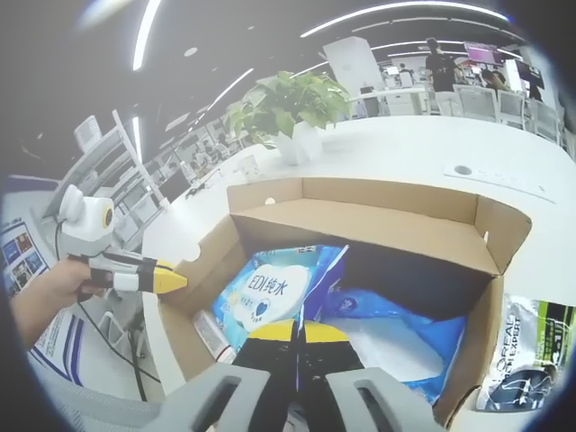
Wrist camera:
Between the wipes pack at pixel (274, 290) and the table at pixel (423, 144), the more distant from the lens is the table.
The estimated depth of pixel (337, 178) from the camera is 29.0 centimeters.
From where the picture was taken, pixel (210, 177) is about 103.5 centimeters away.
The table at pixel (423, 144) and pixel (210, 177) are 108.0 centimeters apart.
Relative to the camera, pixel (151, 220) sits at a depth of 145.8 centimeters.
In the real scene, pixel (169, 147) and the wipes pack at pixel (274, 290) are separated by 669.6 centimeters, point to point.
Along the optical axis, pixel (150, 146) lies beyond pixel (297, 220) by 397.1 centimeters.
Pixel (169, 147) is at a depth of 470.0 centimeters.
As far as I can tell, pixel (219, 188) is 79.3 centimeters from the camera.
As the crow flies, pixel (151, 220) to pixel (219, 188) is 125.5 centimeters.
